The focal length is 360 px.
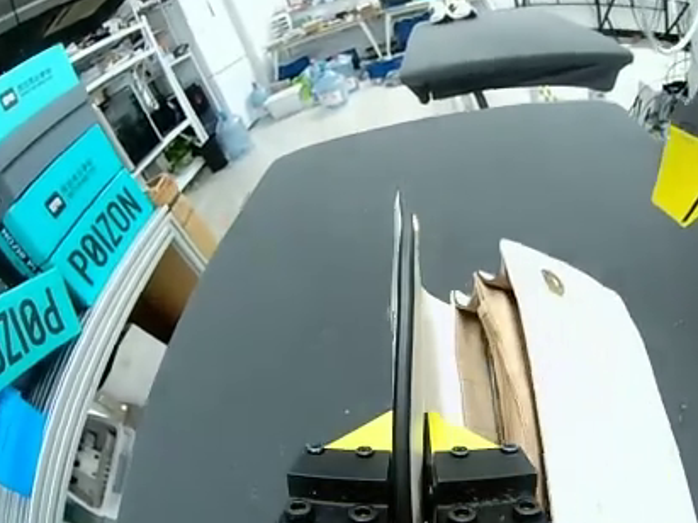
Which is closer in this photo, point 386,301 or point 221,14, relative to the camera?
point 386,301

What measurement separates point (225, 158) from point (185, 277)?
2888mm

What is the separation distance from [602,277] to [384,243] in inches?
9.15

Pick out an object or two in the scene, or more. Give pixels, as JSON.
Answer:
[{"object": "bag", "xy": [602, 393]}]

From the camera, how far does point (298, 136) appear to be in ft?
11.02

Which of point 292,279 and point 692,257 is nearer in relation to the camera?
point 692,257

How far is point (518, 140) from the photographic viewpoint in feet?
1.52

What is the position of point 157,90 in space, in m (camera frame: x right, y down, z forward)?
(-2.106, -1.802, 3.119)

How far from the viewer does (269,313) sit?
392 millimetres

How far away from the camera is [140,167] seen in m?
2.80

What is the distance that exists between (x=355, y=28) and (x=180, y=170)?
9.187 feet

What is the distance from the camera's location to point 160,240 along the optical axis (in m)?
0.86

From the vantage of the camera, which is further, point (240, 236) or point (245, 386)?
point (240, 236)

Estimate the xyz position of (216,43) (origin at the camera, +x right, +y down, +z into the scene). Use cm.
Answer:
(-174.1, -266.6, 363.4)

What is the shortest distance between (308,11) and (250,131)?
6.763 feet

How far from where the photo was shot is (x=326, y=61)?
12.280 feet

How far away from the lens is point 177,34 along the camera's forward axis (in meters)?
3.23

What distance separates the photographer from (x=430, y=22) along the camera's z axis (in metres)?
1.64
